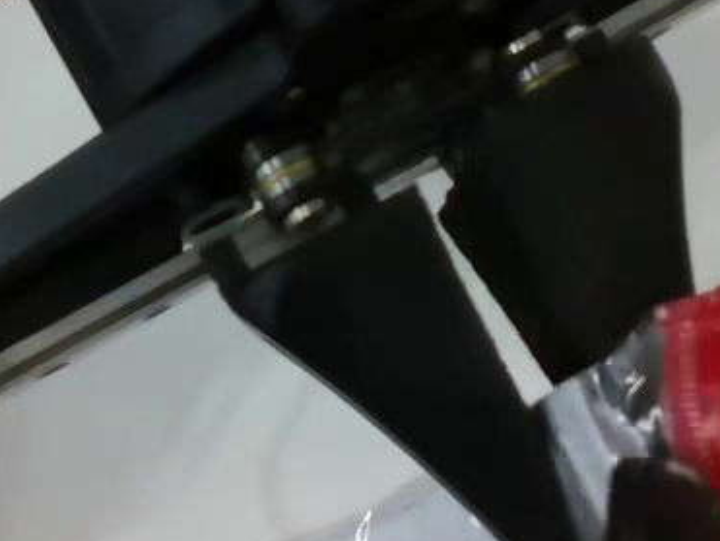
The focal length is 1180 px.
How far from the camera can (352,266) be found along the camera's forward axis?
0.121 meters

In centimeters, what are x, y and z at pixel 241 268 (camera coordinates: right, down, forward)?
(-1.2, 0.0, 11.9)

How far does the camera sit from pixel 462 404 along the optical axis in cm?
12.4

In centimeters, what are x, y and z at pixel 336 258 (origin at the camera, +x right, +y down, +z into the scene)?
(-0.2, -0.1, 12.1)

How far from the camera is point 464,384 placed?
0.405 feet

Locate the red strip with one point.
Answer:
(713, 404)

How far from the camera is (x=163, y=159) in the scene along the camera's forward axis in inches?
4.24

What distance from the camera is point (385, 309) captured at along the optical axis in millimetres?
122

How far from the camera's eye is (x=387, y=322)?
12.2 cm

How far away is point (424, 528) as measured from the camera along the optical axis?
274 millimetres

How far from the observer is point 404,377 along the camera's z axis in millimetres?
123
